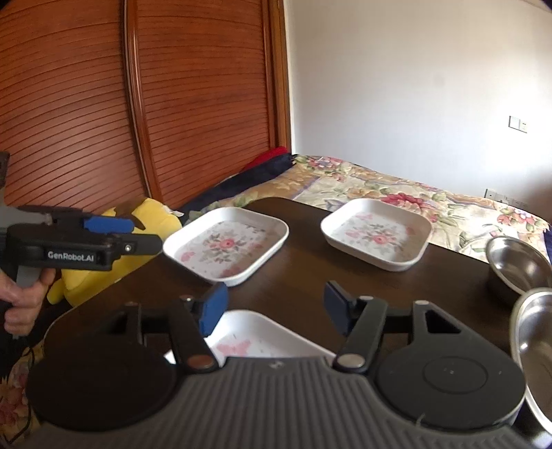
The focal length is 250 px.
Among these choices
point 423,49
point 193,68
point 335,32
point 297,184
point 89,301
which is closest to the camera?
point 89,301

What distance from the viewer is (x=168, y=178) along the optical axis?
857mm

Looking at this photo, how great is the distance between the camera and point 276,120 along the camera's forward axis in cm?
122.3

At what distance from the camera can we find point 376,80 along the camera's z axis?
1.626 meters

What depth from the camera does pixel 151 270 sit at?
1.065 ft

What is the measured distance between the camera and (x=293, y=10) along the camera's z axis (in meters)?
1.643

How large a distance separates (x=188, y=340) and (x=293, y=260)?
270 mm

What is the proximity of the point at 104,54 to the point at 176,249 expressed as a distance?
0.709 meters

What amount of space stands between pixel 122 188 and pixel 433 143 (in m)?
1.958

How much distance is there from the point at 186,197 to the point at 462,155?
1.857m

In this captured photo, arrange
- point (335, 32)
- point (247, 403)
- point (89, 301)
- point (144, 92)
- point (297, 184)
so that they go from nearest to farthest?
point (247, 403)
point (89, 301)
point (144, 92)
point (297, 184)
point (335, 32)

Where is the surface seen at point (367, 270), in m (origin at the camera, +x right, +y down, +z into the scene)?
(0.112, 0.052, 0.303)

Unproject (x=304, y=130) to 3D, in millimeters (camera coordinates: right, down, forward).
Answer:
(245, -896, 2215)

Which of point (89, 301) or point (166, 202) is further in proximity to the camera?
point (166, 202)

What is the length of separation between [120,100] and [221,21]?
0.533 meters

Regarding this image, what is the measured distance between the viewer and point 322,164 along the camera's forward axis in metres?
1.328

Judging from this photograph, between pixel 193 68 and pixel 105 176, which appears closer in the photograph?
pixel 105 176

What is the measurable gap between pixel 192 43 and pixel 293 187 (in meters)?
0.724

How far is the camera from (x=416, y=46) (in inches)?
51.24

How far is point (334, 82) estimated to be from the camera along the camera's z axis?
1.825 metres

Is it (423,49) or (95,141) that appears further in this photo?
(423,49)

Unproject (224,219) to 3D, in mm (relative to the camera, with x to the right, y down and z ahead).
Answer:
(-87, -16, 418)

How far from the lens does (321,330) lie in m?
0.234
